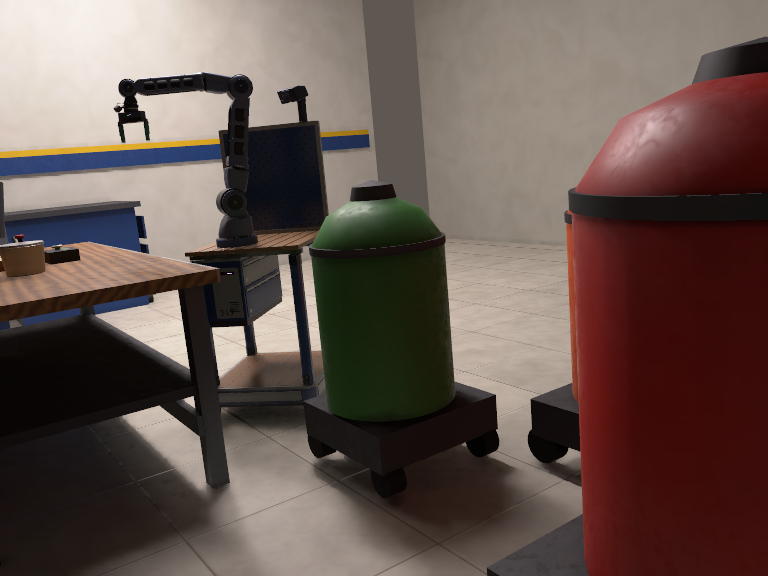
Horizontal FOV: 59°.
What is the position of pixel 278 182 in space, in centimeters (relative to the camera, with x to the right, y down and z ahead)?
(-57.2, -57.2, 370.7)

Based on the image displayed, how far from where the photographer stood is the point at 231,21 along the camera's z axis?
7825 mm

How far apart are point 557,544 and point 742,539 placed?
1.858 ft

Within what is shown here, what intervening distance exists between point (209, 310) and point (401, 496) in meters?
1.40

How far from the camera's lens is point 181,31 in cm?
751.2

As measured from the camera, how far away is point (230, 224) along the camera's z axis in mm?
3259

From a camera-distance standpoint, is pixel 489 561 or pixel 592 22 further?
pixel 592 22

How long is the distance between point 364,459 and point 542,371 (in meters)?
1.55

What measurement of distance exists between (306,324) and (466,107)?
6372 millimetres

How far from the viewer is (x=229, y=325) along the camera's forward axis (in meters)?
3.31

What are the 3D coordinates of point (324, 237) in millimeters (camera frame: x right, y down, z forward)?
(-211, -179, 2429)

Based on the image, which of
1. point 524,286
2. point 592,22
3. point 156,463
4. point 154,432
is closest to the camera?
point 156,463

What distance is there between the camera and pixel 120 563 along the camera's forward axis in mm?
2188

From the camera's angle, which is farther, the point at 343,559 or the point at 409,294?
the point at 409,294

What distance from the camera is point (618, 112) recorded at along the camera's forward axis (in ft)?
23.28

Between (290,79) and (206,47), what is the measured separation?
1.08 metres

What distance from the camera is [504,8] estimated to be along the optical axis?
8086 mm

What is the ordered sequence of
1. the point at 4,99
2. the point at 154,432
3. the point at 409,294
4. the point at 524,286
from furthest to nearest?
1. the point at 4,99
2. the point at 524,286
3. the point at 154,432
4. the point at 409,294

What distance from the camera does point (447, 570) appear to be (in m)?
2.00

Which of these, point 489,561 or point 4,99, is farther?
point 4,99

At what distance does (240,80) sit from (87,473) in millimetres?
1879

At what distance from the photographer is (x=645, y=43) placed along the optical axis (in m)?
6.71

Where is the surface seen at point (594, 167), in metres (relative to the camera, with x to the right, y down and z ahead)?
(0.400, -0.229, 1.301)
